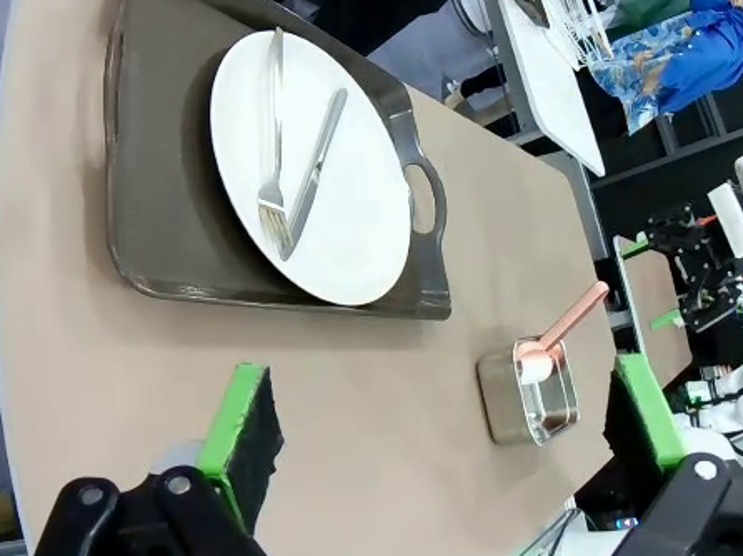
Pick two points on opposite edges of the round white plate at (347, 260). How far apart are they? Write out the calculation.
Real size: about 24.9 cm
Opposite edges: (245, 39), (375, 298)
Size in the image = sqrt((375 - 245)^2 + (298 - 39)^2) = 290 px
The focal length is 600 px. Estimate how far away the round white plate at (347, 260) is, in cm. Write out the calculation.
Distance from the camera = focal length * real size / size in the image = 600 * 24.9 / 290 = 51.5 cm
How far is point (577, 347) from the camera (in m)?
1.024
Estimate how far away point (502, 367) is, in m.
0.658
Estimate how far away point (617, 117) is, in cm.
238.9
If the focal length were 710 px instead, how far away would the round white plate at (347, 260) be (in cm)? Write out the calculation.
Distance from the camera = focal length * real size / size in the image = 710 * 24.9 / 290 = 61.0 cm
